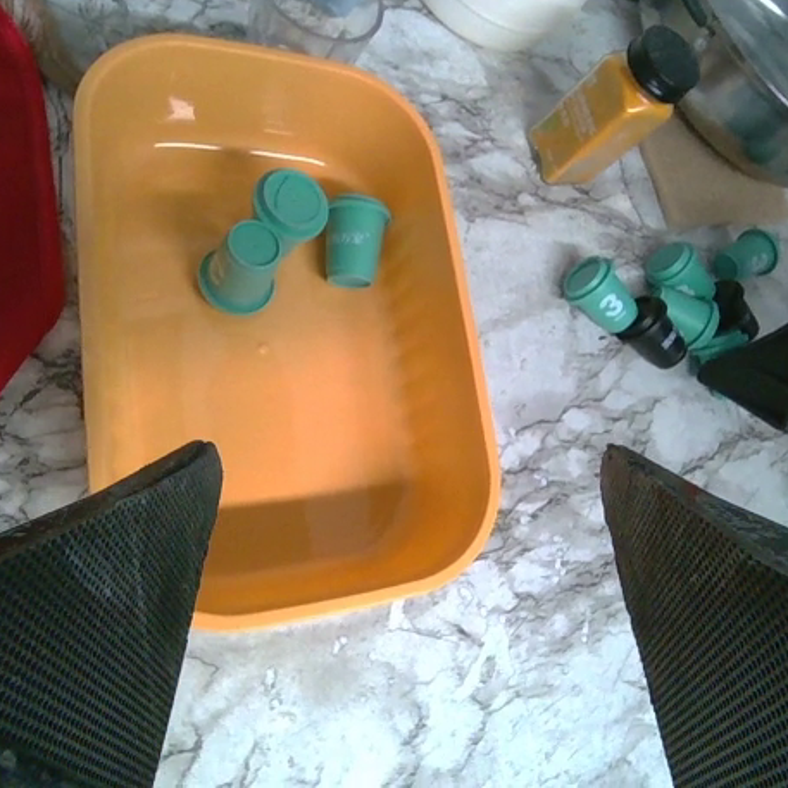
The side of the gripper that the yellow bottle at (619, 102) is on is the right.
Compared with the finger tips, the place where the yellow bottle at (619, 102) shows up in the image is higher.
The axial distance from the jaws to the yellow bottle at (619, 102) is 28.5 centimetres.
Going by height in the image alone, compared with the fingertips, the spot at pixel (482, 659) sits lower.
